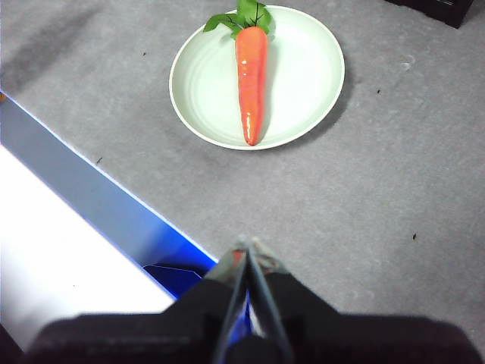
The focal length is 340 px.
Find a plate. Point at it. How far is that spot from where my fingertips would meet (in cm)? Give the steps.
Where the fingertips would meet: pixel (248, 246), depth: about 13.4 cm
Plate: pixel (305, 68), depth: about 40.3 cm
Forward = object depth - fingertip depth = 40.3 - 13.4 = 26.9 cm
Right of the fingertips: about 6.7 cm
Down from the fingertips: about -15.8 cm
Distance = sqrt(forward^2 + right^2 + down^2) = sqrt(26.9^2 + 6.7^2 + (-15.8)^2) = 31.9 cm
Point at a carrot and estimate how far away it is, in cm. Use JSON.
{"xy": [248, 23], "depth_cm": 40.9}
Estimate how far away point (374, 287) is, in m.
0.309
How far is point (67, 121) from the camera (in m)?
0.427
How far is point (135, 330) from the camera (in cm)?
5.4
